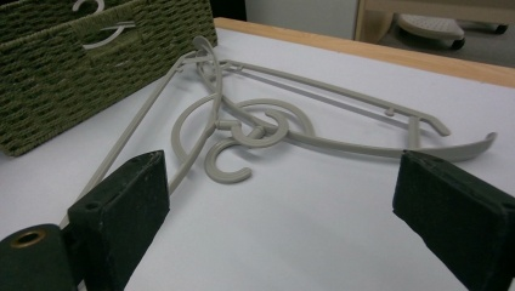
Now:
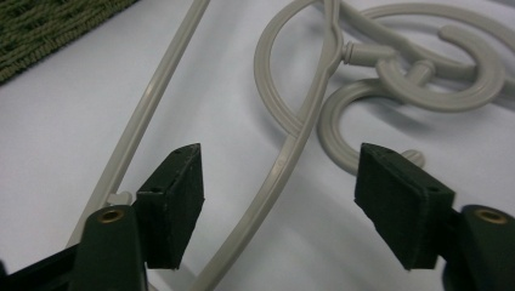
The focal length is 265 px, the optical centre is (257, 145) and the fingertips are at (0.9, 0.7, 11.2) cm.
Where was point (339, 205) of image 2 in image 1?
[210, 199]
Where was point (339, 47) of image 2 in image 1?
[213, 121]
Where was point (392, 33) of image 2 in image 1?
[246, 113]
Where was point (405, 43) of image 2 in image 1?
[251, 118]
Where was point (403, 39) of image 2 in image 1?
[251, 116]
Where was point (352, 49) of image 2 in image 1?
[219, 121]
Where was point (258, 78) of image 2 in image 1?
[172, 140]
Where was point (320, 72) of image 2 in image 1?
[202, 133]
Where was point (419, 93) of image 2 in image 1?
[248, 140]
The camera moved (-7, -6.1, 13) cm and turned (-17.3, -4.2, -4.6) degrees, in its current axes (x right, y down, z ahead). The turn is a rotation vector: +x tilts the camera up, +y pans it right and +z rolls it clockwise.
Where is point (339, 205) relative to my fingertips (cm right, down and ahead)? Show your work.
In image 1: (210, 199)
Lens distortion: small
With the camera's turn undone = (210, 199) rotated by (17.3, 4.2, 4.6) degrees = (230, 115)
Parallax in x = 230 − 339 = -109 px
Pixels from centre = 230 − 257 = -27 px
Depth = (focal length × move right − pixels from centre × move ahead) ÷ parallax = (265 × (-7) − (-27) × 13) ÷ (-109) = (-1855 − (-351)) ÷ (-109) = -1504 ÷ (-109) = 13.8 cm
Right of the camera = (x − centre x) × depth ÷ focal length = (339 − 257) × 13.8 ÷ 265 = 4.3 cm
Down from the camera = (y − centre y) × depth ÷ focal length = (205 − 145) × 13.8 ÷ 265 = 3.1 cm
From the fingertips = (right, down, depth) − fingertips = (4.3, 3.1, 13.8) − (0.9, 0.7, 11.2) = (3.4, 2.4, 2.6) cm
Between the fingers? no
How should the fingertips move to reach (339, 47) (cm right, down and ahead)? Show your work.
In image 1: (213, 121)
Lens distortion: small
With the camera's turn undone = (213, 121) rotated by (17.3, 4.2, 4.6) degrees = (236, 33)
Parallax in x = 236 − 339 = -103 px
Pixels from centre = 236 − 257 = -21 px
Depth = (focal length × move right − pixels from centre × move ahead) ÷ parallax = (265 × (-7) − (-21) × 13) ÷ (-103) = (-1855 − (-273)) ÷ (-103) = -1582 ÷ (-103) = 15.4 cm
Right of the camera = (x − centre x) × depth ÷ focal length = (339 − 257) × 15.4 ÷ 265 = 4.8 cm
Down from the camera = (y − centre y) × depth ÷ focal length = (47 − 145) × 15.4 ÷ 265 = -5.7 cm
From the fingertips = (right, down, depth) − fingertips = (4.8, -5.7, 15.4) − (0.9, 0.7, 11.2) = (3.9, -6.4, 4.2) cm
Between the fingers? no
